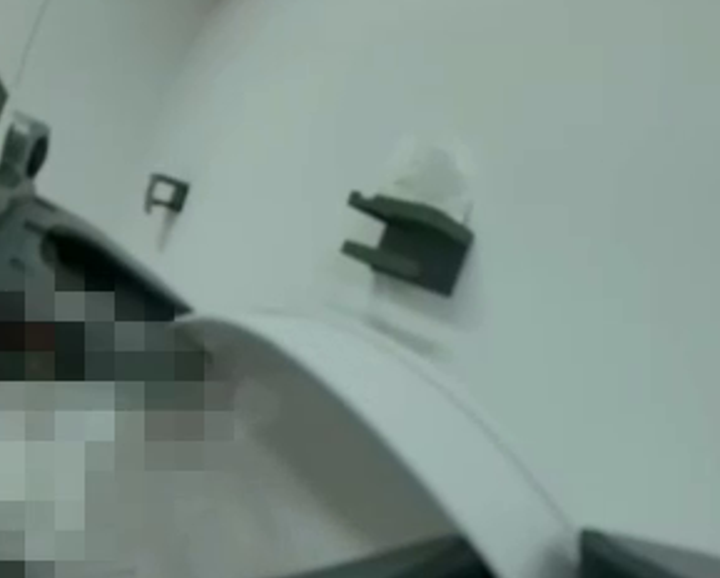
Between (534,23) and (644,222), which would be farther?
(534,23)

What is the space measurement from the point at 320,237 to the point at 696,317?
24.96 inches

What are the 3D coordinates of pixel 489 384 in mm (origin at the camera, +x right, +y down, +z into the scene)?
(156, 120, 441)

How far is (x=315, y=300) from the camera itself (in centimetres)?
71.9

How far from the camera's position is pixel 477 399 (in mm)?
450

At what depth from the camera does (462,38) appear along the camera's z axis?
627 mm

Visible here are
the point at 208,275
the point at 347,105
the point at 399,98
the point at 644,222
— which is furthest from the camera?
the point at 208,275

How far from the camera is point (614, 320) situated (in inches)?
13.60

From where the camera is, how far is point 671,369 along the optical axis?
0.288 metres

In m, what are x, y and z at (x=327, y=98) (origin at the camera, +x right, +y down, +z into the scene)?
(-0.093, -0.421, 0.865)

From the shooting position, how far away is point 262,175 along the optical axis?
975mm

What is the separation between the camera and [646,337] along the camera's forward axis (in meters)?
0.315

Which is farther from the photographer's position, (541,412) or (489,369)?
(489,369)

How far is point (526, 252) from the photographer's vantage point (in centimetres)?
44.3

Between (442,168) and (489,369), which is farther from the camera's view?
(442,168)

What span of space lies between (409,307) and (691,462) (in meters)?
0.427

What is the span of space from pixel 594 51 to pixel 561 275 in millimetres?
353

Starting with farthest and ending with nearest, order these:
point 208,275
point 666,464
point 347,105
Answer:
point 208,275 > point 347,105 > point 666,464

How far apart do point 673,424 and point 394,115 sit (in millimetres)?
666

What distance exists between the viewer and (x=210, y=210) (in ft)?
3.812

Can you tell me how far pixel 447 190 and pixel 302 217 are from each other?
36.8 cm

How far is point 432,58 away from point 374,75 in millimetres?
141

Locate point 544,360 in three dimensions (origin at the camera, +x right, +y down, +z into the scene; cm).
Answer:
(21.0, 8.1, 39.6)
